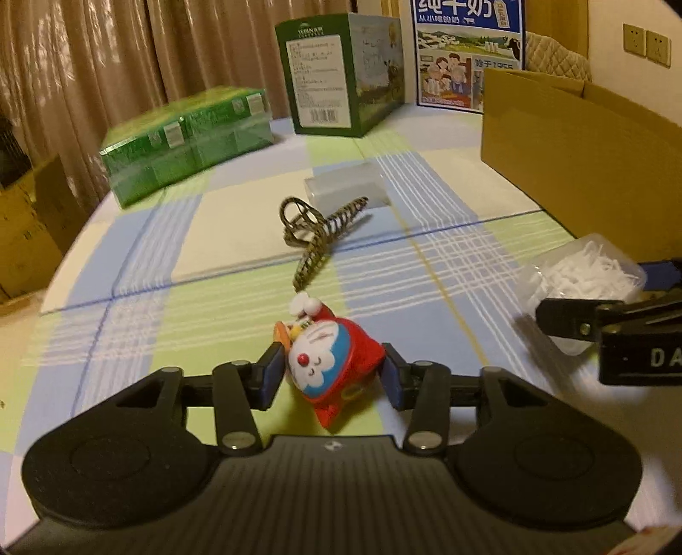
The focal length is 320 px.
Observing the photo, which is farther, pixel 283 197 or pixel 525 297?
pixel 283 197

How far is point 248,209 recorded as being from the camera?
1.085ft

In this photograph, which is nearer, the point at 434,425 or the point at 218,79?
the point at 434,425

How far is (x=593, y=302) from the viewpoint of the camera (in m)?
0.100

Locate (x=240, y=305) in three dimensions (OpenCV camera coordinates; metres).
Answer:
(-0.069, 0.025, 0.229)

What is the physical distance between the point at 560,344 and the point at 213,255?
27.5 centimetres

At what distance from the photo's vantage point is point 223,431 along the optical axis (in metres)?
0.062

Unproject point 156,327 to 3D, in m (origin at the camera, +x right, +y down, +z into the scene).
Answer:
(-0.138, 0.044, 0.219)

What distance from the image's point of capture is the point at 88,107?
989 mm

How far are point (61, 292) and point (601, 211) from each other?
550 millimetres

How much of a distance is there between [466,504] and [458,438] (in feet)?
0.359

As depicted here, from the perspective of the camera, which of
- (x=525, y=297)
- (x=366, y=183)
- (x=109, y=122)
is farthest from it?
(x=109, y=122)

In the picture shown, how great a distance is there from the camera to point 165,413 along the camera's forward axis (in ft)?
0.216

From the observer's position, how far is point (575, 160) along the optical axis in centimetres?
20.8

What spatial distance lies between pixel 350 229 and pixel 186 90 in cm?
124.5

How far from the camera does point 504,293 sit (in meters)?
0.206

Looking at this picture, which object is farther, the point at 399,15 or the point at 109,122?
the point at 109,122

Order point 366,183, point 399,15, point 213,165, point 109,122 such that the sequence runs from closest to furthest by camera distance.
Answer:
point 366,183 < point 213,165 < point 399,15 < point 109,122

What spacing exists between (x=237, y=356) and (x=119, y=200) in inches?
13.37

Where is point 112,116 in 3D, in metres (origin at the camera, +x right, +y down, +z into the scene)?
(-1.010, -0.707, 1.063)

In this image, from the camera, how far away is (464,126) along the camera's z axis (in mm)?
474

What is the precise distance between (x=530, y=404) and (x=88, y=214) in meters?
1.863

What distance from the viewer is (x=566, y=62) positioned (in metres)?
0.512
